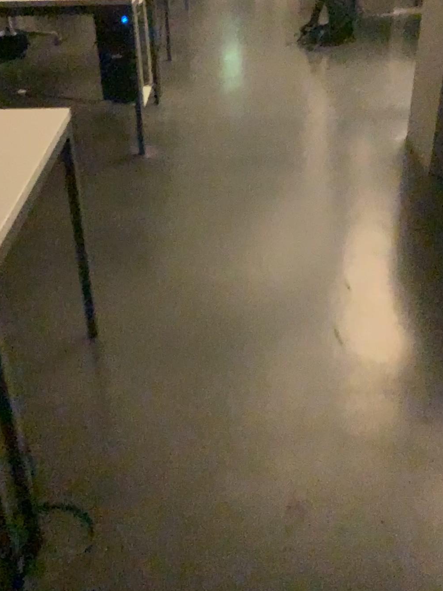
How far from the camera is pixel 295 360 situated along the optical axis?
6.97ft

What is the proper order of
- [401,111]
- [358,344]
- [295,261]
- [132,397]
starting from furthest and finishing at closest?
[401,111]
[295,261]
[358,344]
[132,397]

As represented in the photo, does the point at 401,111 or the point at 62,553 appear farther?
the point at 401,111

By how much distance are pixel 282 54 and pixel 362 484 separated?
3.71 metres

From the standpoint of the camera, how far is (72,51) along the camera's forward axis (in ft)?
15.9

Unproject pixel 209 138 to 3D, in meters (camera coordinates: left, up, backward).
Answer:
(0.06, 0.81, -3.60)

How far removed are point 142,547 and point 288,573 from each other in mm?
322

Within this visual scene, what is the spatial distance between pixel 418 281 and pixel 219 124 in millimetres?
1701

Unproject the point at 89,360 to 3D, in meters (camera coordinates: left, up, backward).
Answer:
(0.39, -0.19, -2.13)

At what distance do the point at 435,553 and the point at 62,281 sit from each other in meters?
1.51

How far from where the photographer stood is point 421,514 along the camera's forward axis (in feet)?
5.44

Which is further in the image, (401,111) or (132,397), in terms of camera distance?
(401,111)

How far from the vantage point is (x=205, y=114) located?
153 inches

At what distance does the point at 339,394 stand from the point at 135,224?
3.94 ft

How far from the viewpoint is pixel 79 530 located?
164 cm

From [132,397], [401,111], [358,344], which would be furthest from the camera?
[401,111]

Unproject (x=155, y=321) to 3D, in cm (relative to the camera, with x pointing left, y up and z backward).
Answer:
(21, -8, -229)

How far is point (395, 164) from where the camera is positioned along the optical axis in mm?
3295

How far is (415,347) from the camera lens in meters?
2.16

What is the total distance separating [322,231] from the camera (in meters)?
2.77

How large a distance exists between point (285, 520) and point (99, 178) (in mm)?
2024

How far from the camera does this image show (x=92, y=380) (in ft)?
6.73
